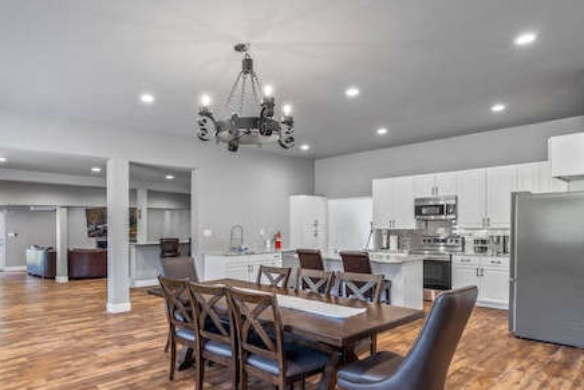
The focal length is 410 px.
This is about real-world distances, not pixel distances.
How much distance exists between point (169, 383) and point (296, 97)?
3.32 metres

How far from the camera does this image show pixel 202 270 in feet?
22.0

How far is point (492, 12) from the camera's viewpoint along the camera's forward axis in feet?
10.3

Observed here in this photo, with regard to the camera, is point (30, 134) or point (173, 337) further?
point (30, 134)

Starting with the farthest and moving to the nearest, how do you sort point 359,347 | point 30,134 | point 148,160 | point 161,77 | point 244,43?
point 148,160 > point 30,134 > point 161,77 > point 244,43 > point 359,347

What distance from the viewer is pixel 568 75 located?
4.48 m

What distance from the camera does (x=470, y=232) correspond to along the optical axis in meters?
6.88

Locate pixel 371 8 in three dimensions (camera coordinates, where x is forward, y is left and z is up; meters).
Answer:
(2.99, -0.53, 1.26)

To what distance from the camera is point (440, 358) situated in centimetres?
211

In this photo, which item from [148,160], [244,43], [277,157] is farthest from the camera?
[277,157]

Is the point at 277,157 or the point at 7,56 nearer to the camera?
the point at 7,56

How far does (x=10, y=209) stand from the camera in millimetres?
11726

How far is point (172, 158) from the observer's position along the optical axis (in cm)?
641

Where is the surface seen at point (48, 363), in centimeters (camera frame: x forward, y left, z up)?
(346, 225, -156)

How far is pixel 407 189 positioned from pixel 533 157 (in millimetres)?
1824

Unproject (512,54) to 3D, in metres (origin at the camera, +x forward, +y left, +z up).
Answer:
(3.89, -1.89, 1.20)

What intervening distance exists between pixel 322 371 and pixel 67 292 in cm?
683

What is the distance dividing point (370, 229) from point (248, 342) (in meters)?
5.57

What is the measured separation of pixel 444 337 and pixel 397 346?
240 centimetres

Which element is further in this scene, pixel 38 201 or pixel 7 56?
pixel 38 201

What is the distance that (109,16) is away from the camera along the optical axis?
292 cm

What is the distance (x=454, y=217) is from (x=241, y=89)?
418 cm

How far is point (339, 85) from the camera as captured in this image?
4.50 metres
